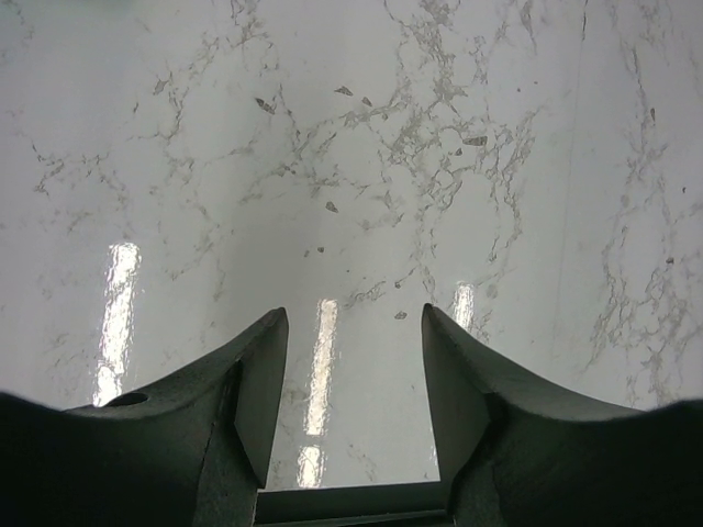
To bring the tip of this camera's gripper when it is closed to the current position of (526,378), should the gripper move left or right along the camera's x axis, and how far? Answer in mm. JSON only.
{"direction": "right", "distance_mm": 36}

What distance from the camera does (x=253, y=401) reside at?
10.0cm

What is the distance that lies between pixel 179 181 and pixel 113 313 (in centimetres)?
9.7

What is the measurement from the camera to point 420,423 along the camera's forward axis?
0.36 metres

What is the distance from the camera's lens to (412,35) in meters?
0.36

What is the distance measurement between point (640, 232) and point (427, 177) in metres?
0.27

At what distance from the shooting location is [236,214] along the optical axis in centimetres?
30.6

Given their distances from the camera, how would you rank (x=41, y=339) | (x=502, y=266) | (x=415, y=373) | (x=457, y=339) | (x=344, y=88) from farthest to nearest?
(x=502, y=266), (x=415, y=373), (x=344, y=88), (x=41, y=339), (x=457, y=339)

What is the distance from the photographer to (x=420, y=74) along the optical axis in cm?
35.8

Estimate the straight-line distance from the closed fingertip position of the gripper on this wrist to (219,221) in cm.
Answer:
18.6

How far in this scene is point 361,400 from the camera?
342 millimetres

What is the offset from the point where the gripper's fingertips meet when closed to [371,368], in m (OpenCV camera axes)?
(0.013, 0.064, 0.195)

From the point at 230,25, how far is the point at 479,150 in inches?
8.82

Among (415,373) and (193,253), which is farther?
(415,373)

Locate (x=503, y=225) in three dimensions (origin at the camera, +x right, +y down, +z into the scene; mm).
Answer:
(133, -36, 390)

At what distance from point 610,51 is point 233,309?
0.45 m

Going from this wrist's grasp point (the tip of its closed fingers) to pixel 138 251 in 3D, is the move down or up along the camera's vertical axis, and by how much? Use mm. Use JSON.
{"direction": "up", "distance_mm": 27}

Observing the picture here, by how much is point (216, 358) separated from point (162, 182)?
0.23m

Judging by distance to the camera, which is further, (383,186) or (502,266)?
(502,266)

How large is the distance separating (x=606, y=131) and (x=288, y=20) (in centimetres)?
33.3

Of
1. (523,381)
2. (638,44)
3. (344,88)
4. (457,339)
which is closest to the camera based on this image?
(523,381)

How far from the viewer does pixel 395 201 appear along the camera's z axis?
1.151 ft

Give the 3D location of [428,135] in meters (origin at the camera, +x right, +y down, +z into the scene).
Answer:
(0.060, -0.109, 0.362)

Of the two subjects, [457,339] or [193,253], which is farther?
[193,253]

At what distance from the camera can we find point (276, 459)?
317 mm

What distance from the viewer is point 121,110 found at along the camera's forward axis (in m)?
0.28

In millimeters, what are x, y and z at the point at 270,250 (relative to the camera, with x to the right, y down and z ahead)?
(-63, -10, 314)
